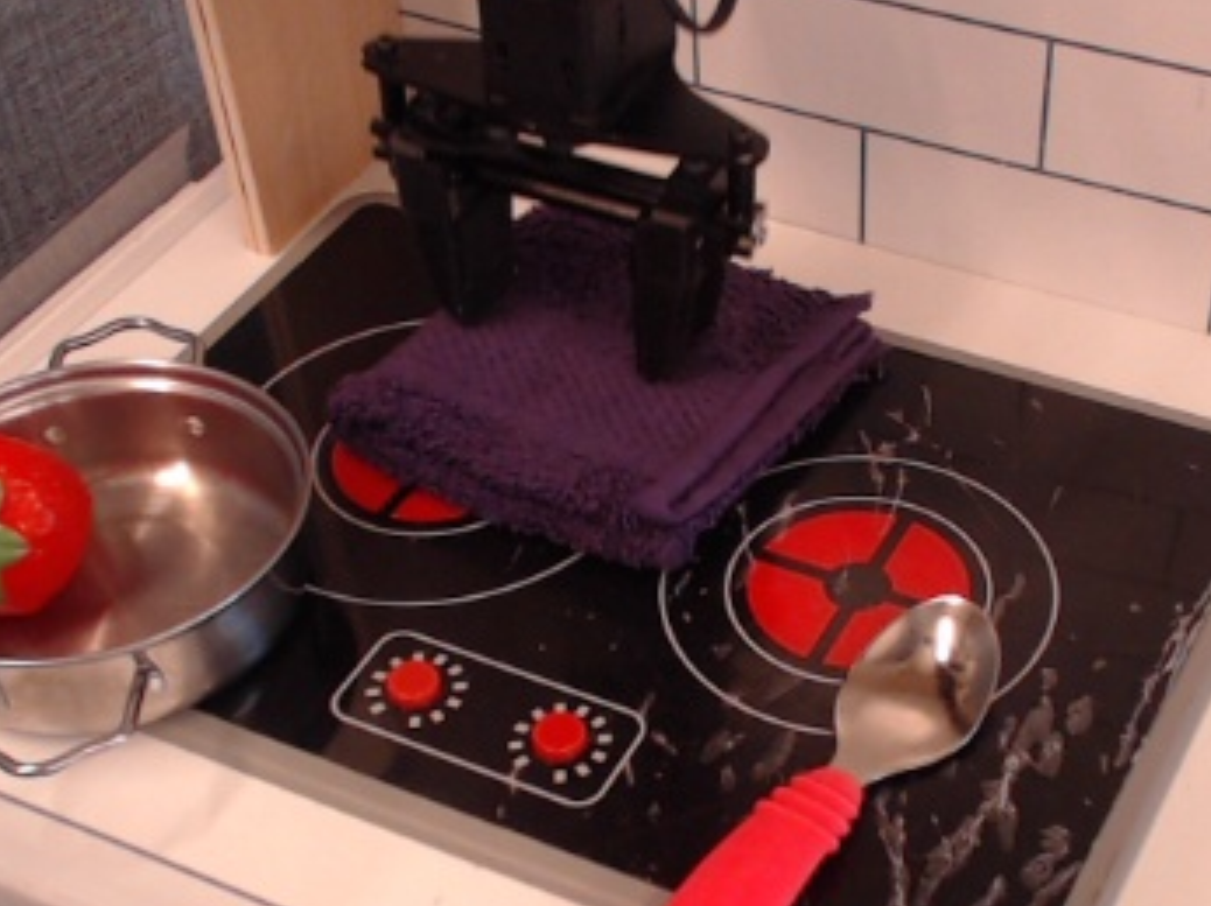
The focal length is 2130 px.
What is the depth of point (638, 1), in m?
0.488
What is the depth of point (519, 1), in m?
0.470
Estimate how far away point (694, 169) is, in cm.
49.5
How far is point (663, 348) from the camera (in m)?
0.517
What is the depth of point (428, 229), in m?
0.522
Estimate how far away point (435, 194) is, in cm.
51.3
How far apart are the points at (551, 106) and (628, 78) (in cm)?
2.1
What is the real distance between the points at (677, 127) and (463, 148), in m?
0.059
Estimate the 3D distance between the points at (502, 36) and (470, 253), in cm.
7.0
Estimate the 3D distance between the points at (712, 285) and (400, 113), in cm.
8.6
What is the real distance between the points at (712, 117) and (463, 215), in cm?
7.3
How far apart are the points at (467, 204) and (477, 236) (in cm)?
1.2
